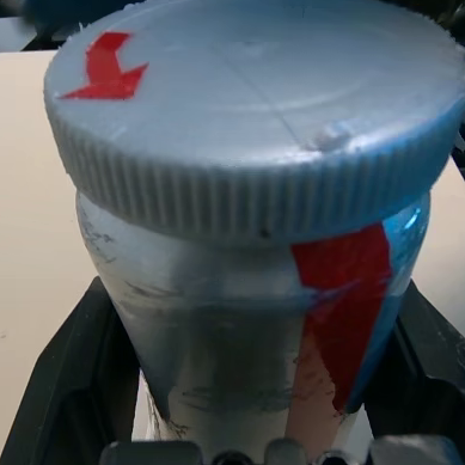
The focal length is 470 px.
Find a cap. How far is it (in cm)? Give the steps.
Location: (237, 114)
Opposite edges: (48, 114), (462, 114)
Size in the image = 462 - 48 = 414 px
True size: about 5.6 cm
Distance from the camera = focal length * true size / size in the image = 470 * 5.6 / 414 = 6.4 cm
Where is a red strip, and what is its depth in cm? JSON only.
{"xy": [346, 267], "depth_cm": 6.7}
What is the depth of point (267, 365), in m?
0.08
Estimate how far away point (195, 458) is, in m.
0.07
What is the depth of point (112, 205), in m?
0.07
